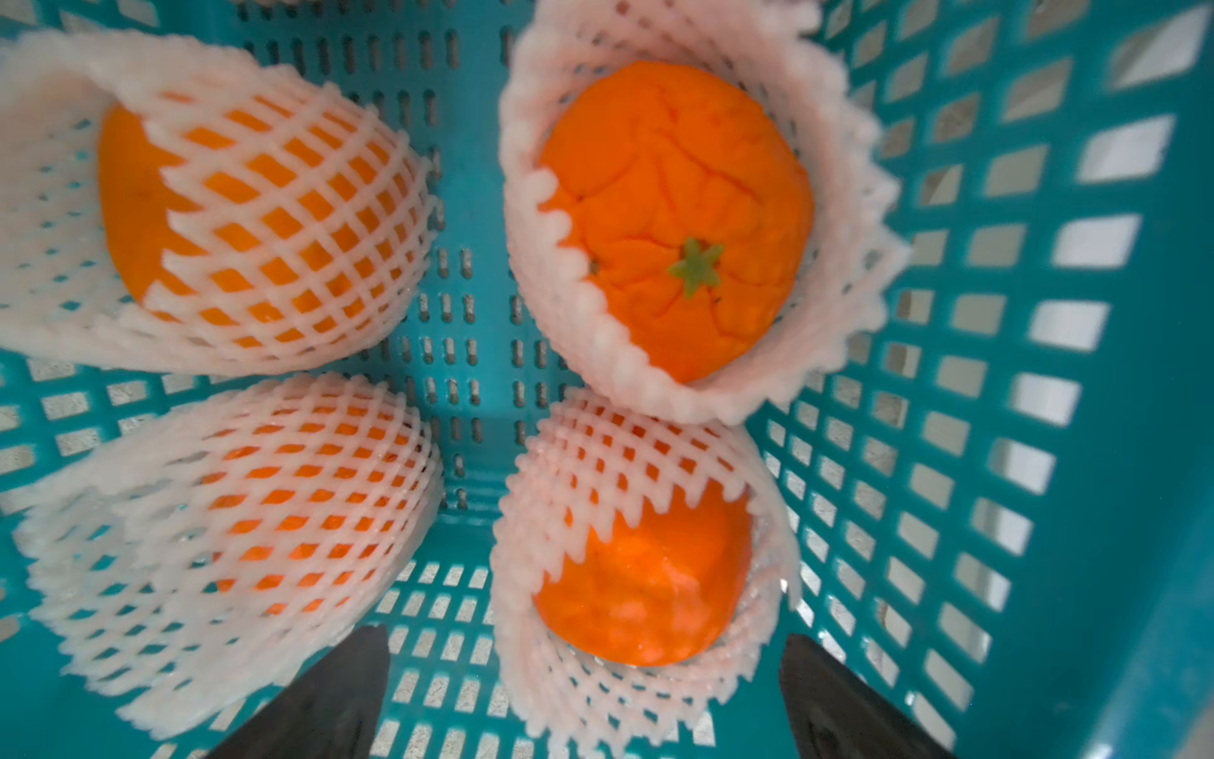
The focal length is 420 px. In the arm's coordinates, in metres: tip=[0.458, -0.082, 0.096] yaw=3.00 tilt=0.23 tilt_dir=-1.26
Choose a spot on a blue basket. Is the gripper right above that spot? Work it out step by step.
Blue basket: at (993, 467)
Where the gripper would land: (592, 622)
Gap right in the picture ≈ 0.071 m
Gap up in the picture ≈ 0.043 m
Picture right, in the arm's axes = (cos(yaw), sin(yaw)) = (cos(3.00), sin(3.00)) = (-0.990, 0.141)
Picture up, in the arm's axes = (-sin(yaw), cos(yaw)) = (-0.141, -0.990)
Move = gap right · picture right + gap up · picture up = 0.071 · (-0.990, 0.141) + 0.043 · (-0.141, -0.990) = (-0.076, -0.033) m
Goal = tip + move = (0.458, -0.082) + (-0.076, -0.033) = (0.382, -0.115) m
Length of the move = √((-0.076)² + (-0.033)²) = 0.083 m
Lined up (within 0.02 m)? 0.083 ≥ 0.02, so no
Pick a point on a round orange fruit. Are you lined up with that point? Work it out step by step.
Round orange fruit: at (685, 193)
Where the gripper would land: (592, 622)
Gap right in the picture ≈ 0.018 m
Gap up in the picture ≈ 0.088 m
Picture right, in the arm's axes = (cos(yaw), sin(yaw)) = (cos(3.00), sin(3.00)) = (-0.990, 0.141)
Picture up, in the arm's axes = (-sin(yaw), cos(yaw)) = (-0.141, -0.990)
Move = gap right · picture right + gap up · picture up = 0.018 · (-0.990, 0.141) + 0.088 · (-0.141, -0.990) = (-0.030, -0.085) m
Goal = tip + move = (0.458, -0.082) + (-0.030, -0.085) = (0.428, -0.167) m
Length of the move = √((-0.030)² + (-0.085)²) = 0.090 m
Lined up (within 0.02 m)? 0.090 ≥ 0.02, so no
